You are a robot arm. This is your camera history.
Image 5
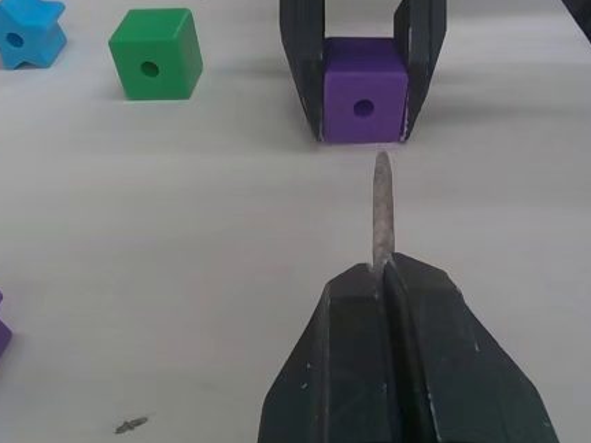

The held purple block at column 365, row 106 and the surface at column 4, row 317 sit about 0.136 m from each other.
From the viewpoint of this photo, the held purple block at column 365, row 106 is 0.198 m away.
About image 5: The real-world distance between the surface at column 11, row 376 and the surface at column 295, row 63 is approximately 0.130 m.
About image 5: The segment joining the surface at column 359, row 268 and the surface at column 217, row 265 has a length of 0.083 m.
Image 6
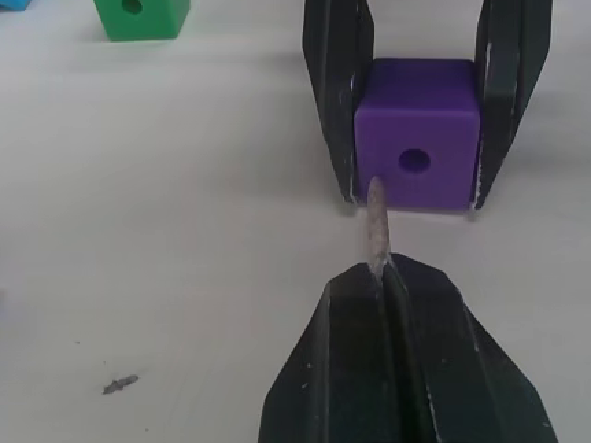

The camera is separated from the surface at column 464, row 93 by 0.126 m.
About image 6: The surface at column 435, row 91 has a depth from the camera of 0.129 m.
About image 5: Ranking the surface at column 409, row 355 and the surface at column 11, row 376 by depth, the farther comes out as the surface at column 11, row 376.
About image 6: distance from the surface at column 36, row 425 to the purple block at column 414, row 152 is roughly 0.104 m
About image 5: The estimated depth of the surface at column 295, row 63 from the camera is 0.190 m.
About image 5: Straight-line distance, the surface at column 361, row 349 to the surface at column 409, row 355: 0.006 m.
